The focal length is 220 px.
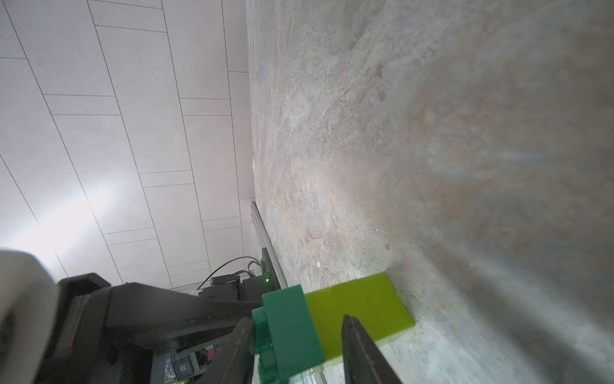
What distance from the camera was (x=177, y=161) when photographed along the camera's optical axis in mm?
611

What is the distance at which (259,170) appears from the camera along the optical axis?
0.53 metres

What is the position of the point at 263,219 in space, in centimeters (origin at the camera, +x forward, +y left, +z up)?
(56.4, 8.9, -3.9)

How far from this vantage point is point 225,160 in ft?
2.13

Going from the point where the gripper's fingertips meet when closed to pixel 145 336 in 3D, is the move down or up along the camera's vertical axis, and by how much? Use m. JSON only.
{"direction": "down", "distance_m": 0.018}

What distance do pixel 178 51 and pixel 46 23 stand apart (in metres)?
0.23

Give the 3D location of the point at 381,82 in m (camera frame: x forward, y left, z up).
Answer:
(0.120, -0.047, 0.063)

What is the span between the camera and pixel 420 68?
9.7 centimetres

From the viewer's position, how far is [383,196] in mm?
131

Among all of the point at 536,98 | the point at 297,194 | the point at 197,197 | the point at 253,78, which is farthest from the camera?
the point at 197,197

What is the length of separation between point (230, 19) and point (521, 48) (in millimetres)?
615

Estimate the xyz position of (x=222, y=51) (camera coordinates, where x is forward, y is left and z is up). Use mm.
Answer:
(531, 186, 349)

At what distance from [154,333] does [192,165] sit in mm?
580

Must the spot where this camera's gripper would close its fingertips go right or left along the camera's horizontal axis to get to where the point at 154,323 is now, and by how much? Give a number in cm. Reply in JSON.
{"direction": "left", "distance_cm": 8.0}

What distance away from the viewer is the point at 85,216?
596 mm

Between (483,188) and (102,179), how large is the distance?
768mm

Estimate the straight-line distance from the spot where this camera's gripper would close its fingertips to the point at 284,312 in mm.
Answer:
9

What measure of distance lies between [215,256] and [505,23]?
84.7 centimetres

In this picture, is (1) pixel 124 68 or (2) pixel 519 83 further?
(1) pixel 124 68

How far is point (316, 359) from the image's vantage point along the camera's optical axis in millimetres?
91

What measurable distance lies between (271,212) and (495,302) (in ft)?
1.31

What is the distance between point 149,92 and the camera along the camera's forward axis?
0.52 metres

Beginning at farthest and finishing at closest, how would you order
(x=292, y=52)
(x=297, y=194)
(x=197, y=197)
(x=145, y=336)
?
(x=197, y=197)
(x=297, y=194)
(x=292, y=52)
(x=145, y=336)

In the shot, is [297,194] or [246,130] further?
[246,130]

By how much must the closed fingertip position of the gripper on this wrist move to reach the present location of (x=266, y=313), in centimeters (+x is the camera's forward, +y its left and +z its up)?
(0.4, 1.5, 0.3)

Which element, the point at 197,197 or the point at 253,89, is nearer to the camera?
the point at 253,89

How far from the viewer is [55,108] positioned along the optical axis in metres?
0.48
